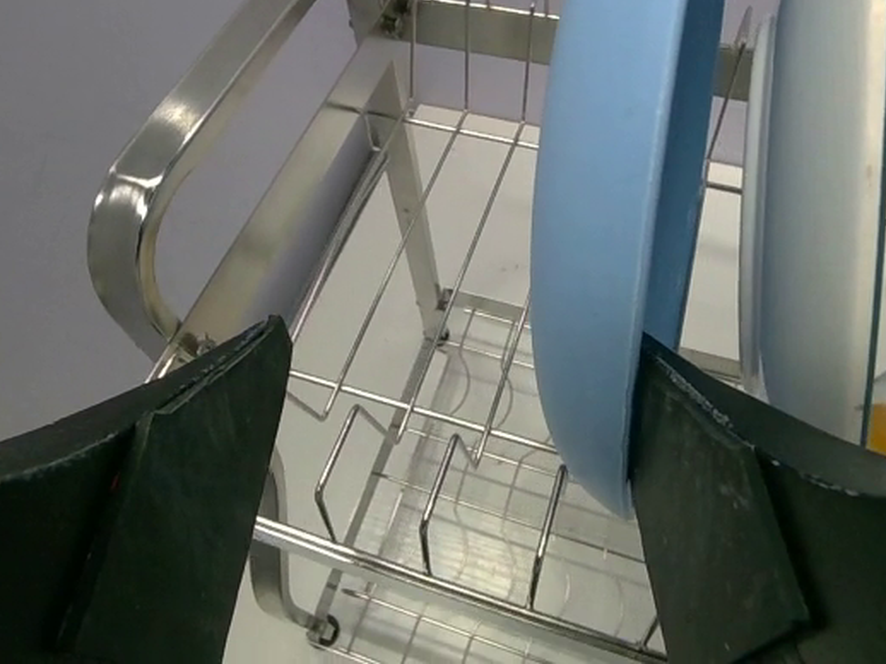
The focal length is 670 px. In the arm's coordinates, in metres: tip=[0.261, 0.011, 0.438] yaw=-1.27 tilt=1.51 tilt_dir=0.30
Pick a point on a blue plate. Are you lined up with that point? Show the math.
Blue plate: at (638, 31)
Going straight down, the gripper lands at: (473, 619)
Gap right in the picture ≈ 0.032 m
Gap up in the picture ≈ 0.017 m
Picture right, in the arm's axes = (cos(yaw), sin(yaw)) = (cos(-1.27), sin(-1.27)) = (0.296, -0.955)
Picture up, in the arm's axes = (-sin(yaw), cos(yaw)) = (0.955, 0.296)
Move = gap right × picture right + gap up × picture up = 0.032 × (0.296, -0.955) + 0.017 × (0.955, 0.296) = (0.026, -0.026) m
New position = tip + move = (0.261, 0.011) + (0.026, -0.026) = (0.287, -0.015) m
Length of the move = √(0.026² + (-0.026)²) = 0.037 m
Lined up (within 0.02 m)? 0.037 ≥ 0.02, so no
